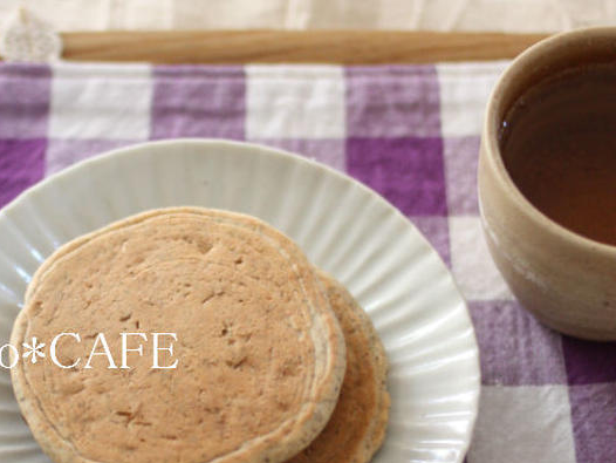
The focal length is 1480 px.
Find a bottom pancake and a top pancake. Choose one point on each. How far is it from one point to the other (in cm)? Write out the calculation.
Bottom pancake: at (312, 462), depth ≈ 50.4 cm
Top pancake: at (217, 351), depth ≈ 49.6 cm
Difference across the image ≈ 4.9 cm
Depth difference = 50.4 − 49.6 = 0.8 cm
Total distance = √(difference across the image² + depth difference²) = √(4.9² + 0.8²) = 5.0 cm
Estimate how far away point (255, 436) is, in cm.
48.2
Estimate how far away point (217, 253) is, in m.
0.515
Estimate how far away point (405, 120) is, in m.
0.610
